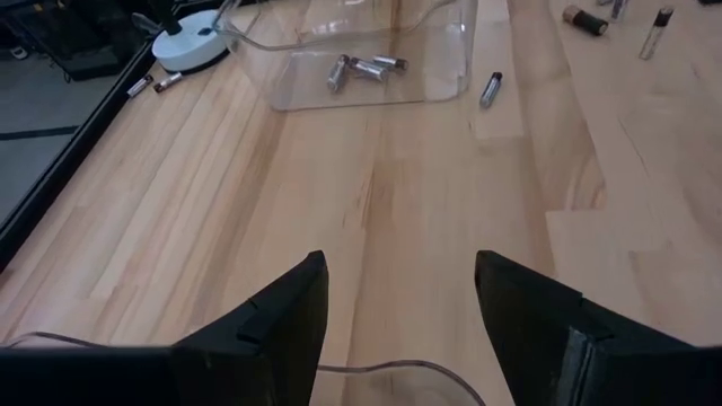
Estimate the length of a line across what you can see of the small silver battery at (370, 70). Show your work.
Real size: about 3.9 cm
Endpoints: (349, 64), (387, 75)
Apparent size = sqrt((387 - 349)^2 + (75 - 64)^2) = 40 px
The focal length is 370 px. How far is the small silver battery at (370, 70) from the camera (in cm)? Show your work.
Distance = focal length * real size / apparent size = 370 * 3.9 / 40 = 36.1 cm
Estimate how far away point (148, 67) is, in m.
0.56
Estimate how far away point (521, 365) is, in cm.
8.0
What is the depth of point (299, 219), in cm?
32.9
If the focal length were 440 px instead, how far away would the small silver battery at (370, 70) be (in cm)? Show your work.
Distance = focal length * real size / apparent size = 440 * 3.9 / 40 = 42.9 cm
